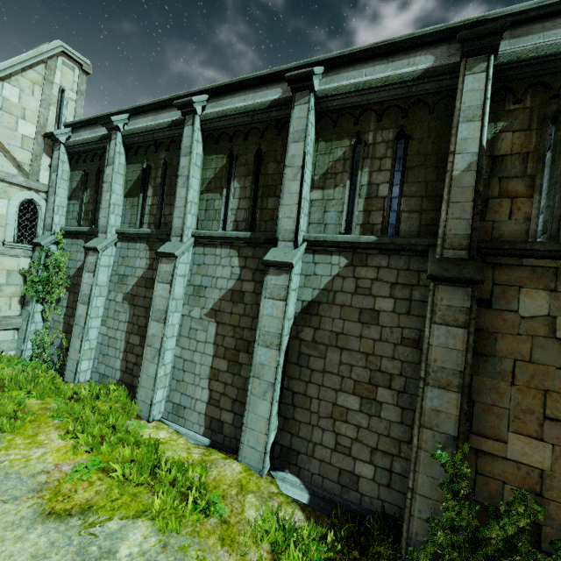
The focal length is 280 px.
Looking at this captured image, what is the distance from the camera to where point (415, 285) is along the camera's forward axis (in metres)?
5.95

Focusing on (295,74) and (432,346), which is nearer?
(432,346)

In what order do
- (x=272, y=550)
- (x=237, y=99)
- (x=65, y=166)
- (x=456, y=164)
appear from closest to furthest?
(x=272, y=550), (x=456, y=164), (x=237, y=99), (x=65, y=166)

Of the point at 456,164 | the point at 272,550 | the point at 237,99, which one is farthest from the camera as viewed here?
the point at 237,99

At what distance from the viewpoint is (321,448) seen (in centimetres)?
630

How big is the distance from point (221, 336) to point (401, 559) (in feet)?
19.1

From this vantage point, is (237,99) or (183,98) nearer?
(237,99)

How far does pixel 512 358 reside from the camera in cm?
512

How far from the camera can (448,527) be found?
14.5 ft

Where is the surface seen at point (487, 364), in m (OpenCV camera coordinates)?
(3.89, 1.57, 5.27)

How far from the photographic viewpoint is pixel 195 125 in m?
8.47

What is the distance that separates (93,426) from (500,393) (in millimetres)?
8802

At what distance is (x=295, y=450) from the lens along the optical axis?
6.52 metres

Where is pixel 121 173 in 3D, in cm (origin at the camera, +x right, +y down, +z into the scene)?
(-585, -392, 1032)

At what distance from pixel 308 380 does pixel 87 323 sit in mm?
8005

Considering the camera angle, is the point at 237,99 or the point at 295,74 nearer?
the point at 295,74

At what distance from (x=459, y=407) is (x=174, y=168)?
32.7 feet

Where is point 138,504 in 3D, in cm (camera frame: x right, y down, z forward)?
(-253, 398, 498)

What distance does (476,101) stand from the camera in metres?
5.38

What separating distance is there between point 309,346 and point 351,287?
171 centimetres

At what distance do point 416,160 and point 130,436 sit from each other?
29.6ft

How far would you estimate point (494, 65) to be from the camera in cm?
538

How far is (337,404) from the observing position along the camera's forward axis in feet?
20.6
